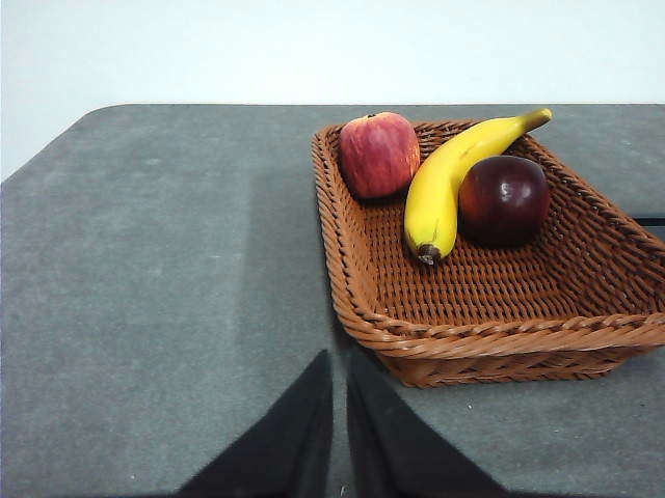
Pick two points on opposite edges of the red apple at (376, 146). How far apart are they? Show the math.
Real size ~ 6.8 cm
Edge pixels: (370, 115), (387, 195)
Size in pixels = sqrt((387 - 370)**2 + (195 - 115)**2) = 82 px
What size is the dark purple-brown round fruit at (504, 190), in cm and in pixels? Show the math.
Real size ~ 6.8 cm
Edge pixels: (504, 155), (504, 246)
Size in pixels = 246 - 155 = 91 px
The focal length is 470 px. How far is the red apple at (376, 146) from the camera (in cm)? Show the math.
Distance from the camera = focal length * real size / size in pixels = 470 * 6.8 / 82 = 39.0 cm
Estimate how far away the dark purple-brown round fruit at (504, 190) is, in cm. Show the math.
Distance from the camera = focal length * real size / size in pixels = 470 * 6.8 / 91 = 35.1 cm
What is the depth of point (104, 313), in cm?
30.8
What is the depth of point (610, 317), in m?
0.222
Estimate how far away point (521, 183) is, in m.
0.334
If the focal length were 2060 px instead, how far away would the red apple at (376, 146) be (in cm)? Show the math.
Distance from the camera = focal length * real size / size in pixels = 2060 * 6.8 / 82 = 170.8 cm
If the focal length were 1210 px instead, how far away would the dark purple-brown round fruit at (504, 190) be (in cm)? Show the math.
Distance from the camera = focal length * real size / size in pixels = 1210 * 6.8 / 91 = 90.4 cm
